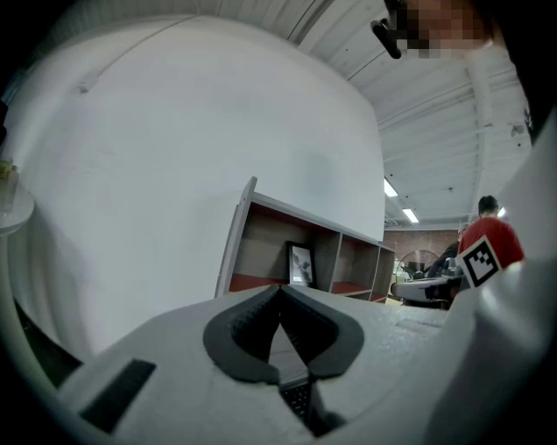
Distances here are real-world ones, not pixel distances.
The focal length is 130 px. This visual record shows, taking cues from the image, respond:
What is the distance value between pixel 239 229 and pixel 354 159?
31.40 inches

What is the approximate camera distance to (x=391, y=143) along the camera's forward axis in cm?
144.8

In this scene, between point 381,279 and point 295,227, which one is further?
point 381,279

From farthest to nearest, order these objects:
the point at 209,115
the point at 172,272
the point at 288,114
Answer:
the point at 288,114 > the point at 209,115 > the point at 172,272

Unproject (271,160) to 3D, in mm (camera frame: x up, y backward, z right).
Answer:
(228, -459, -28)

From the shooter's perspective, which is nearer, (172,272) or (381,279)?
(172,272)

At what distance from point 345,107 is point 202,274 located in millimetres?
1303

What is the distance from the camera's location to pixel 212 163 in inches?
14.62

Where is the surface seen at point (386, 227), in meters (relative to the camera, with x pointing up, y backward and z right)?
(-0.202, -4.470, 4.371)

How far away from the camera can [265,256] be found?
43.4 centimetres

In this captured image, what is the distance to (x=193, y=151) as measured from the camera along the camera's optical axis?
13.60 inches

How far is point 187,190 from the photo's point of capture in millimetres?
340

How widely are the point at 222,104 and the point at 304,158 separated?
396 mm

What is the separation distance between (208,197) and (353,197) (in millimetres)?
691

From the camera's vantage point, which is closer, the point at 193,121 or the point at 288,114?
the point at 193,121

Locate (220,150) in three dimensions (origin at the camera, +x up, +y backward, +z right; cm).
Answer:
(23.7, -38.2, -19.1)

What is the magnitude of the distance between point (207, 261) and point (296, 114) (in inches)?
28.23

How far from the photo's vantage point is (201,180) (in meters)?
0.358

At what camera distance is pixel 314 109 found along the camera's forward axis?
1.904 ft

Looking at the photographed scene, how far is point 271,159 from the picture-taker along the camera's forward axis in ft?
1.506

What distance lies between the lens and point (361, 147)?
0.754 meters

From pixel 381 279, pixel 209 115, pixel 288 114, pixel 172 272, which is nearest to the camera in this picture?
pixel 172 272

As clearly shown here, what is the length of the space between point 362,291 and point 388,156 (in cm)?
243.1
